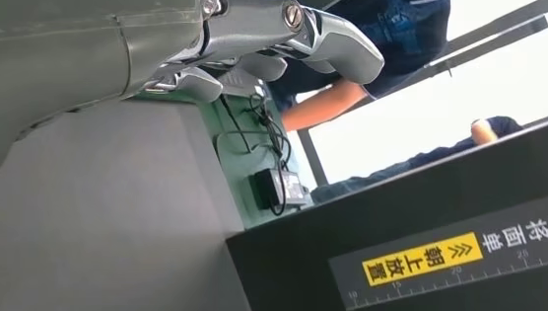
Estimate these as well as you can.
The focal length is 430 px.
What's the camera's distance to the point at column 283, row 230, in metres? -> Roughly 0.396 m from the viewpoint.
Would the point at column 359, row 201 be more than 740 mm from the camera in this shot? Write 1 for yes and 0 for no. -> 0
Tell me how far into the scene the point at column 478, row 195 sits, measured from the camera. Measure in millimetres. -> It's roughly 332 mm from the lens.
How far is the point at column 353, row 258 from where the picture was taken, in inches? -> Around 14.6 in.
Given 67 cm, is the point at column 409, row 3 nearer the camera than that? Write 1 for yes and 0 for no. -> 0
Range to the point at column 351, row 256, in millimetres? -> It's 372 mm away.
